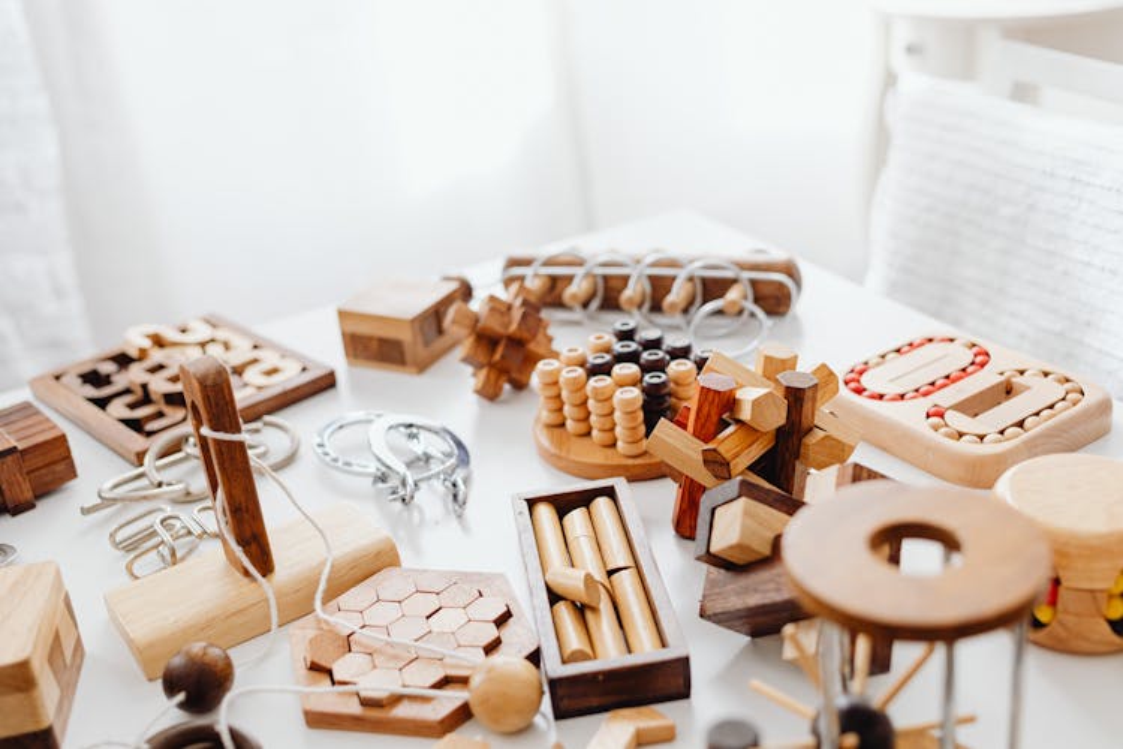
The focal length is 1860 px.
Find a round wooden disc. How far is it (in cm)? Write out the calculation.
Location: (903, 598)
Edge pixels: (783, 553), (1050, 571)
Size in the image = sqrt((1050 - 783)**2 + (571 - 553)**2) = 268 px
True size ~ 9.1 cm
Depth = focal length * true size / size in the image = 1860 * 9.1 / 268 = 63.2 cm
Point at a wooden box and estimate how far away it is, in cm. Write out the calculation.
Location: (610, 670)
Edge pixels: (565, 490), (628, 706)
Size in the image = sqrt((628 - 565)**2 + (706 - 490)**2) = 225 px
True size ~ 9.5 cm
Depth = focal length * true size / size in the image = 1860 * 9.5 / 225 = 78.5 cm
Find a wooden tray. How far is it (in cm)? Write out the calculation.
Location: (141, 438)
Edge pixels: (39, 399), (333, 375)
Size in the image = sqrt((333 - 39)**2 + (399 - 375)**2) = 295 px
True size ~ 16.7 cm
Depth = focal length * true size / size in the image = 1860 * 16.7 / 295 = 105.3 cm
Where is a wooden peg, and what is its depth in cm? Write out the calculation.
Location: (226, 460)
Edge pixels: (196, 358), (261, 574)
Size in the image = sqrt((261 - 196)**2 + (574 - 358)**2) = 226 px
True size ~ 10.2 cm
Depth = focal length * true size / size in the image = 1860 * 10.2 / 226 = 83.9 cm
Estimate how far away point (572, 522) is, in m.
0.878
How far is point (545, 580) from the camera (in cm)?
83.2
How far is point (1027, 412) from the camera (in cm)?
93.4
